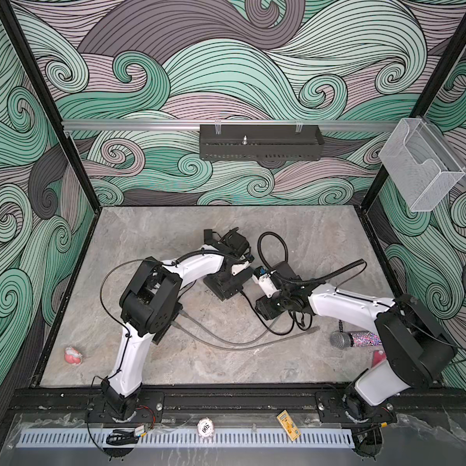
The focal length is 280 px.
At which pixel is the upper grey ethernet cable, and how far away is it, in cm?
(209, 331), 88.6 cm
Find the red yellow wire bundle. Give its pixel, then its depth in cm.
(154, 420), 71.9 cm
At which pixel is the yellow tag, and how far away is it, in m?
(294, 432), 0.701 m
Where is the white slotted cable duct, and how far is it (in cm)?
(211, 438), 70.6 cm
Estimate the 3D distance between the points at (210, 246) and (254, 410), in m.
0.460
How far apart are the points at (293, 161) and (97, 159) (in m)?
0.779
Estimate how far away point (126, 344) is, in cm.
58.4
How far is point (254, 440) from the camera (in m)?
0.705
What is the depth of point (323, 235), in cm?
115.8
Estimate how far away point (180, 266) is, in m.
0.593
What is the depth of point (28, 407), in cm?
75.4
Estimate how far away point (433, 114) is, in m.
0.902
